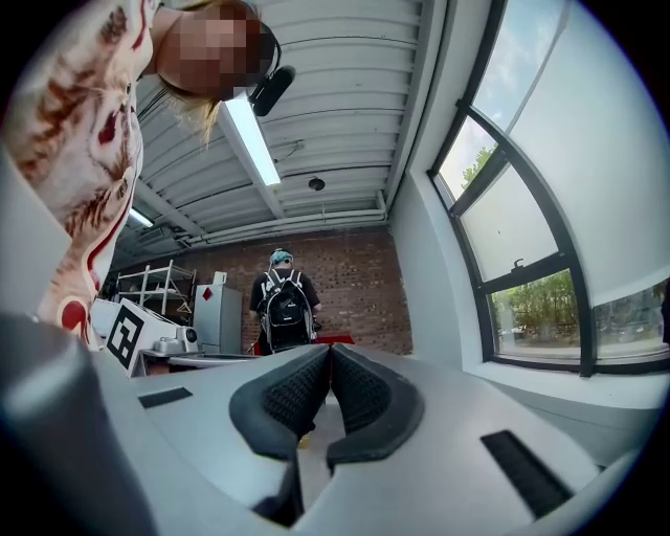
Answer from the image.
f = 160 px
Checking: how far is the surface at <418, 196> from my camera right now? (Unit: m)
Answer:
about 1.710 metres
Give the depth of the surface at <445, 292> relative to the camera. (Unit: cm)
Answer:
about 138.1 centimetres
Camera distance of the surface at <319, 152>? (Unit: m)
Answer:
about 1.801 metres
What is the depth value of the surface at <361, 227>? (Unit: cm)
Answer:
about 288.0 centimetres
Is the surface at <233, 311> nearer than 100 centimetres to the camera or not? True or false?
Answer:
false
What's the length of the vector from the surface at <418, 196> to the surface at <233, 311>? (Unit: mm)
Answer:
about 3051 millimetres
